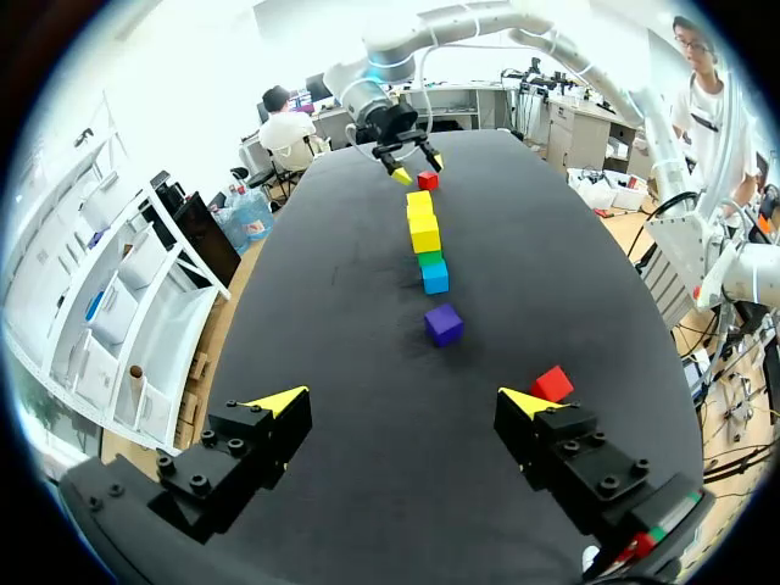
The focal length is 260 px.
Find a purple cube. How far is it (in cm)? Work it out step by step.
Pixel: (444, 324)
Edges: (435, 309), (451, 341)
Apparent span = sqrt((451 - 435)**2 + (341 - 309)**2) = 36 px
Physical span ~ 4.0 cm
Distance = focal length * physical span / apparent span = 260 * 4.0 / 36 = 28.9 cm
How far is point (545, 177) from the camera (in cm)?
48.4
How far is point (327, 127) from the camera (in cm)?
232.9
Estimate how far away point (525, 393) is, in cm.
23.1
